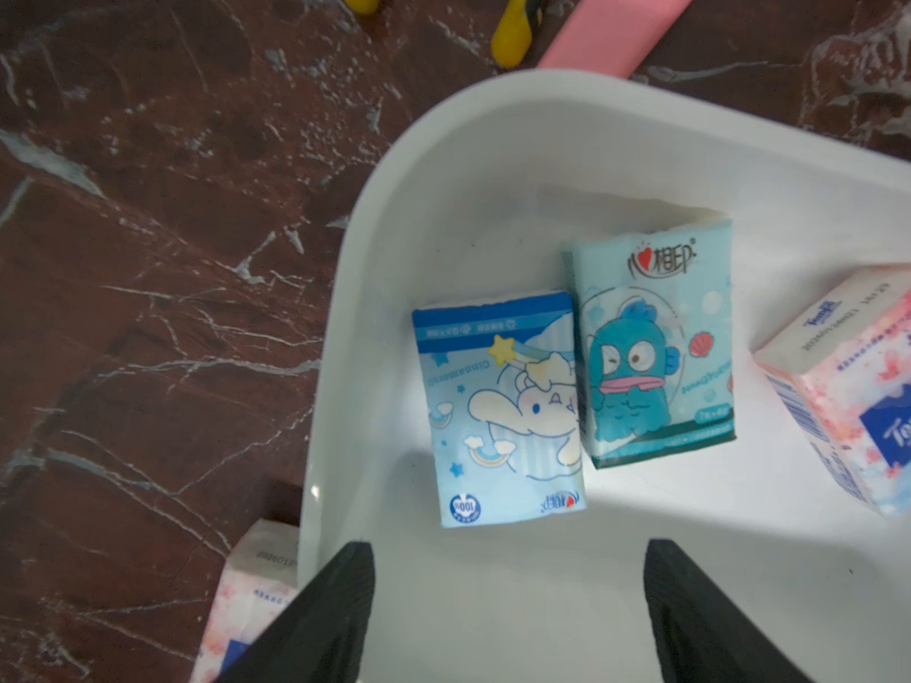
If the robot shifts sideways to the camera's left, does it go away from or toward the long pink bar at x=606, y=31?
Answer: Away from
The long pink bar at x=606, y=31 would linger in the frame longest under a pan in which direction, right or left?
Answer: Right
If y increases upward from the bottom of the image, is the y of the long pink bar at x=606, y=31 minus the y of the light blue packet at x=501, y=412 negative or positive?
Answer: Positive
